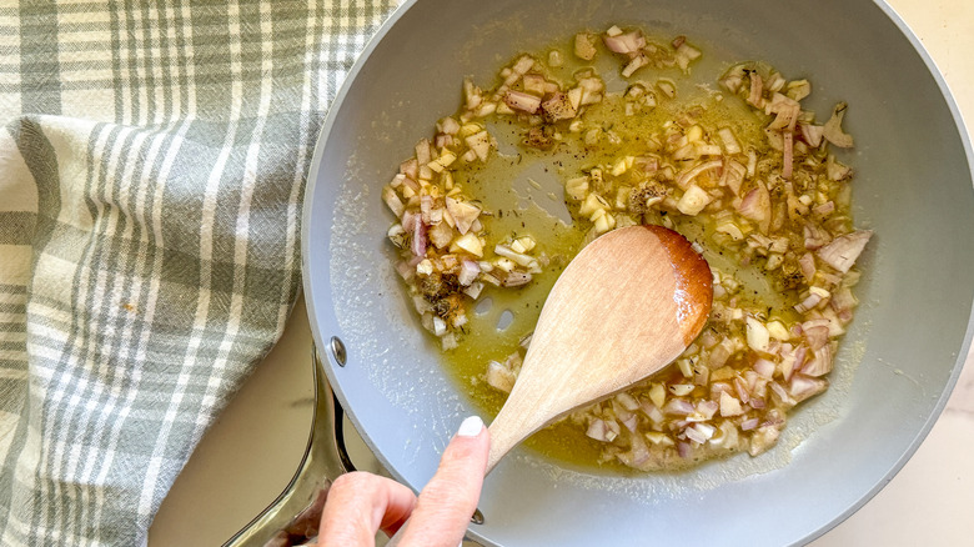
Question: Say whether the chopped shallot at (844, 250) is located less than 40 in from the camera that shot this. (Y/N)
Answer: Y.

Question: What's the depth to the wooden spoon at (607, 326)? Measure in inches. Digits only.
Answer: 18.6

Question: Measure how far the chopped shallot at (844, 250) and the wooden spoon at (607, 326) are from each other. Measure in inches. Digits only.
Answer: 4.3

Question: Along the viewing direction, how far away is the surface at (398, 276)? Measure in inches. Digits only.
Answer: 19.7

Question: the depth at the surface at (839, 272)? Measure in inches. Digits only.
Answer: 19.4

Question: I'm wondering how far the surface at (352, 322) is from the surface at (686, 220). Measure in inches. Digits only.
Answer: 5.9

